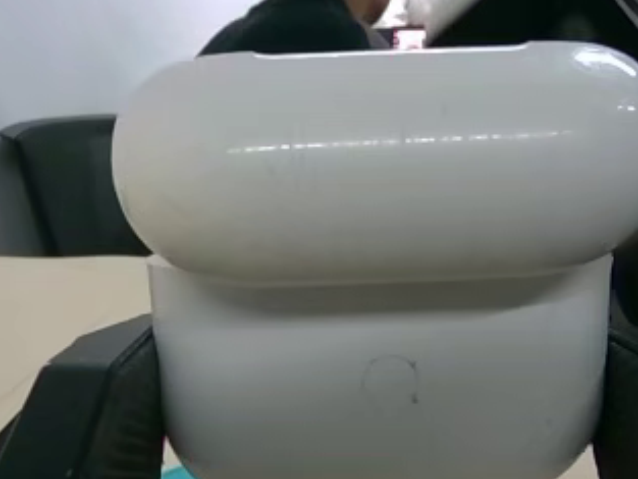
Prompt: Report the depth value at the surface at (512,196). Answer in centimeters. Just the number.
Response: 8

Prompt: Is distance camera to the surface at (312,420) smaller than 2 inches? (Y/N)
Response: N

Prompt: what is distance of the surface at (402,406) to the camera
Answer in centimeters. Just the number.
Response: 8

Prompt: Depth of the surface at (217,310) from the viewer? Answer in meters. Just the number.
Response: 0.08

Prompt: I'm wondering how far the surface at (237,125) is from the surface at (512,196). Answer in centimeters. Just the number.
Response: 3

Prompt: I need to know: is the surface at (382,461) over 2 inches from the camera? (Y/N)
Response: Y

